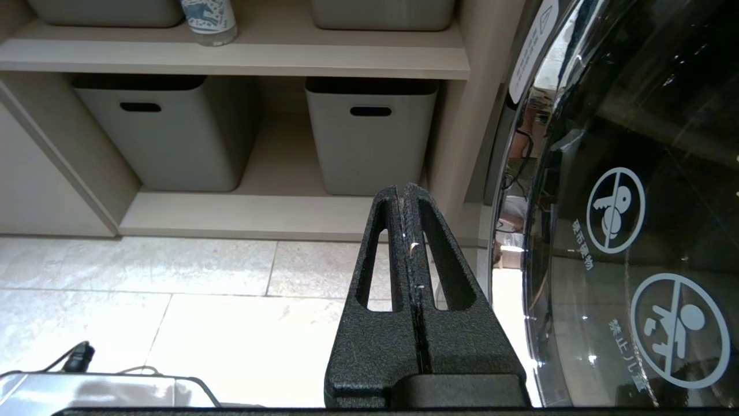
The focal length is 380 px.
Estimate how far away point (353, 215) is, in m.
0.895
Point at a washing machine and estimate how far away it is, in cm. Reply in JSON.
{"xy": [614, 171], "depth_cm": 23.1}
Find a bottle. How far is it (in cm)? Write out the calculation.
Position in the image: (206, 22)
Opposite edges: (187, 23), (235, 23)
Size in the image = 235 - 187 = 48 px
Actual size: about 7.0 cm
Depth = focal length * actual size / size in the image = 380 * 7.0 / 48 = 55.4 cm
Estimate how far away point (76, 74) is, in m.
0.706
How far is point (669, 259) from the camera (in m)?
0.188
